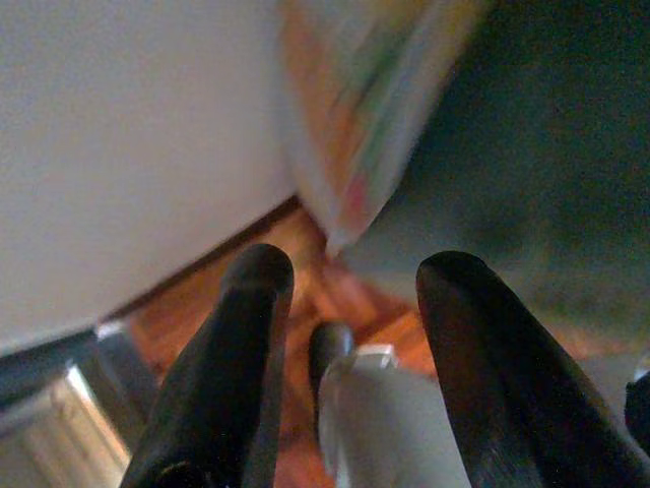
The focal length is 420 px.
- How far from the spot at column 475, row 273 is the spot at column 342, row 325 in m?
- 0.579 meters
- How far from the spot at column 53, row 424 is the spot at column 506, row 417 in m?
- 0.641 meters
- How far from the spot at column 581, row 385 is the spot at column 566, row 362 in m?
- 0.004 meters
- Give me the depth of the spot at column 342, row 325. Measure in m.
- 0.651 meters
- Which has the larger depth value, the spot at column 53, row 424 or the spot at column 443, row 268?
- the spot at column 53, row 424
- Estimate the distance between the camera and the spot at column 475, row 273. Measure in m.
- 0.085 meters
